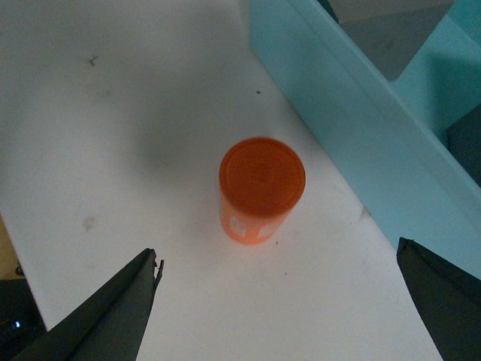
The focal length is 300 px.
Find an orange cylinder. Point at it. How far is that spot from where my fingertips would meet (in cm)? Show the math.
Where the fingertips would meet: at (264, 251), depth ≈ 10.0 cm
Orange cylinder: at (261, 172), depth ≈ 16.0 cm
Forward = object depth - fingertip depth = 16.0 - 10.0 = 6.0 cm
Right of the fingertips ≈ 0.3 cm
Down from the fingertips ≈ -2.9 cm
Straight-line distance = sqrt(forward^2 + right^2 + down^2) = sqrt(6.0^2 + 0.3^2 + (-2.9)^2) = 6.7 cm
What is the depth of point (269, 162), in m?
0.162
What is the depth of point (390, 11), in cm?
20.5
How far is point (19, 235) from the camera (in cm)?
21.3
